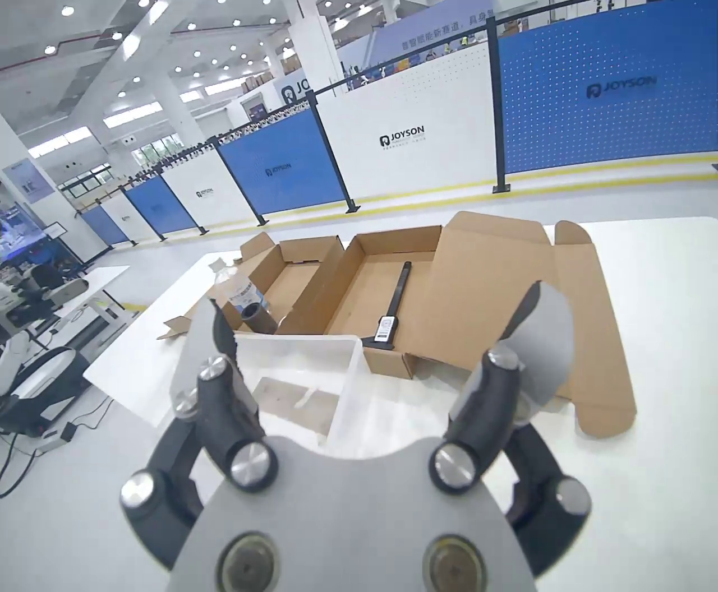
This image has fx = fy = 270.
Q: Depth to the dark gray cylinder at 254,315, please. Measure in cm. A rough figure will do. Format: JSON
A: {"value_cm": 56}
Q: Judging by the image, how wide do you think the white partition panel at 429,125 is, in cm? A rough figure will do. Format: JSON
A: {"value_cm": 99}
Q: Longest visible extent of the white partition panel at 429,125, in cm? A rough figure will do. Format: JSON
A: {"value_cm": 142}
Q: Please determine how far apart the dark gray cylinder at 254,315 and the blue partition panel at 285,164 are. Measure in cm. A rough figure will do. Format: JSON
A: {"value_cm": 287}
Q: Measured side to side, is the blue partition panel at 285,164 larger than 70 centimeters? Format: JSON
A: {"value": true}
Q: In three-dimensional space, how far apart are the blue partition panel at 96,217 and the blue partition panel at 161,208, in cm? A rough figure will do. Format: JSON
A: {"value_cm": 274}
